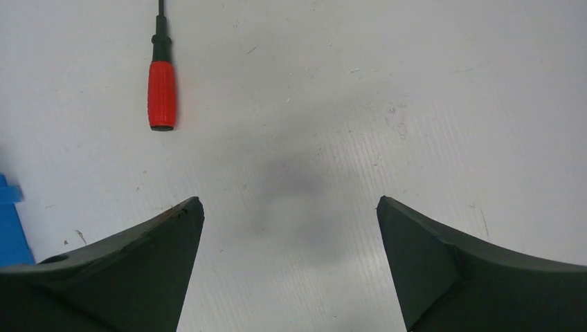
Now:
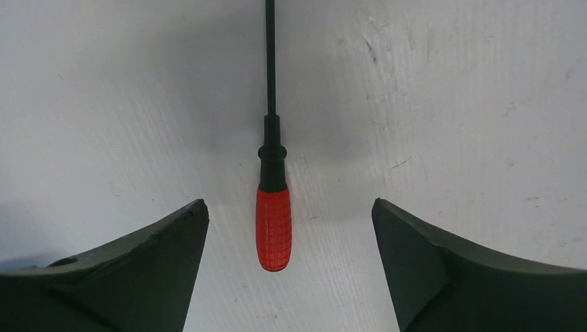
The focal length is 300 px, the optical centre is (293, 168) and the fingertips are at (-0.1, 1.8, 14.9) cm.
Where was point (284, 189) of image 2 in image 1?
[167, 62]
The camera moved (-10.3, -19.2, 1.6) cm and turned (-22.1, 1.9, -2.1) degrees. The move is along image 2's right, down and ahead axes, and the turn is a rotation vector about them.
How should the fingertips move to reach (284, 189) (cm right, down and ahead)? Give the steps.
Match in image 1: (167, 62)
Lens distortion: small
Without the rotation = (167, 62) rotated by (22.1, -1.9, 2.1) degrees = (127, -109)
Shift in y = -109 − 189 = -298 px
Pixels from centre = -109 − 168 = -277 px
Depth = (focal length × move down − pixels from centre × move ahead) ÷ shift = (300 × (-19.2) − (-277) × 1.6) ÷ (-298) = (-5760 − (-443.2)) ÷ (-298) = -5316.8 ÷ (-298) = 17.8 cm
Right of the camera = (x − centre x) × depth ÷ focal length = (284 − 293) × 17.8 ÷ 300 = -0.5 cm
Down from the camera = (y − centre y) × depth ÷ focal length = (189 − 168) × 17.8 ÷ 300 = 1.2 cm
Offset = (right, down, depth) − fingertips = (-0.5, 1.2, 17.8) − (-0.1, 1.8, 14.9) = (-0.4, -0.6, 2.9) cm
If I closed now, would that point be between the fingertips? no
